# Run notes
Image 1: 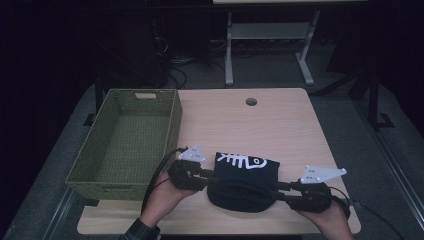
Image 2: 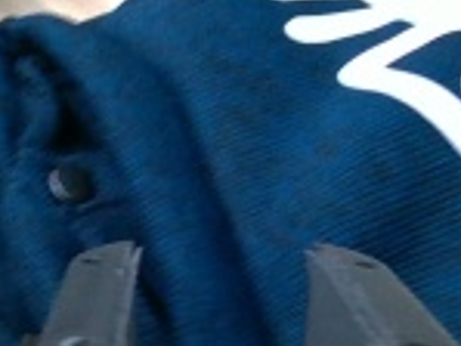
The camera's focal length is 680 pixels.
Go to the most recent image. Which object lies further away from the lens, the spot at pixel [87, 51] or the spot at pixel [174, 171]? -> the spot at pixel [87, 51]
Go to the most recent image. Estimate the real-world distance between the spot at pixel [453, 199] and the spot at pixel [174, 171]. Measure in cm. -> 6.6 cm
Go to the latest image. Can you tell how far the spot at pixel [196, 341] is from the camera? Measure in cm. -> 14.1 cm
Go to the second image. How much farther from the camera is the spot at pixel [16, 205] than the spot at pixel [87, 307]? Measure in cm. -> 9.3 cm
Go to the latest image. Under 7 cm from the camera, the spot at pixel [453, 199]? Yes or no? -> no
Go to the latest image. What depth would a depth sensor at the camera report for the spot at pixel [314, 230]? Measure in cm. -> 15.4 cm
